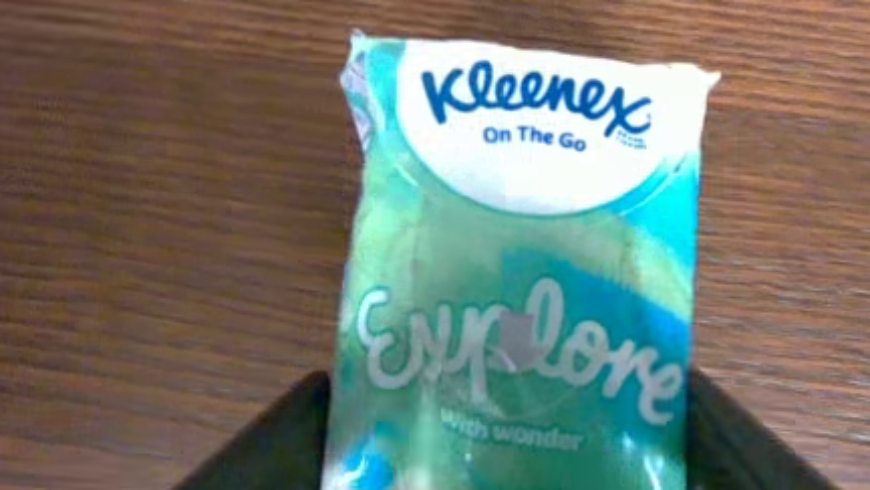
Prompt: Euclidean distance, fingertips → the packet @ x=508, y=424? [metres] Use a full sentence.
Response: Measured at the fingertips, my distance to the packet @ x=508, y=424 is 0.016 metres.

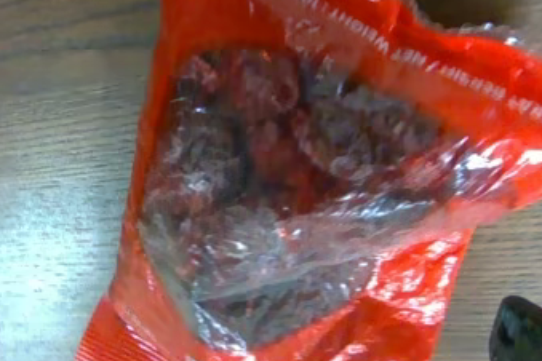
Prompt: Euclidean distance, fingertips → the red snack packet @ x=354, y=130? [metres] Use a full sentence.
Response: Measured at the fingertips, my distance to the red snack packet @ x=354, y=130 is 0.042 metres.

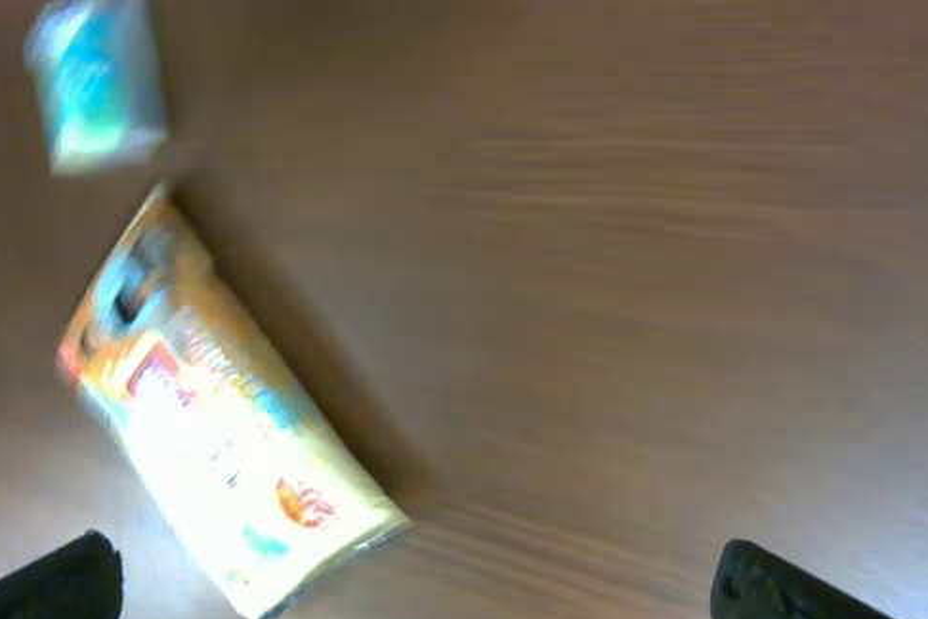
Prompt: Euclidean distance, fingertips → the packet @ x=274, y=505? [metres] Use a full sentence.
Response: Measured at the fingertips, my distance to the packet @ x=274, y=505 is 0.241 metres.

